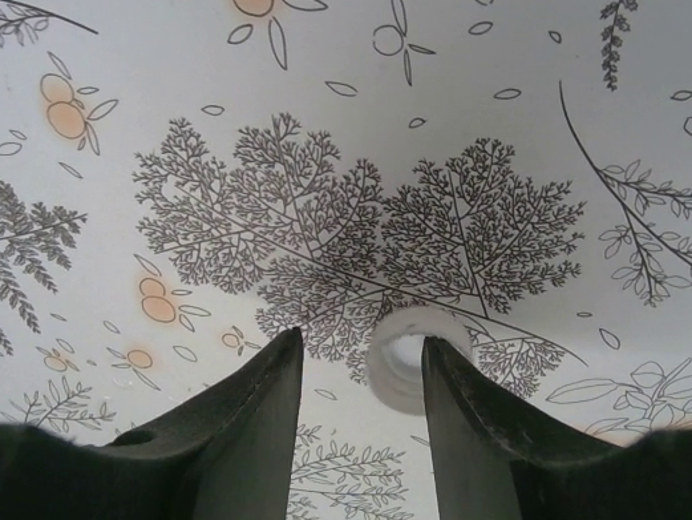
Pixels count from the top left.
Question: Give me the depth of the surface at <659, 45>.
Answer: 10.8 cm

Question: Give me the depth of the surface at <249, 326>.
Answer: 16.4 cm

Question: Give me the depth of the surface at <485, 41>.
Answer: 11.4 cm

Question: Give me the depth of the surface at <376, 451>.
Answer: 18.1 cm

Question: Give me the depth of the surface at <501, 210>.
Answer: 13.2 cm

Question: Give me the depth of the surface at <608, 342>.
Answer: 14.4 cm

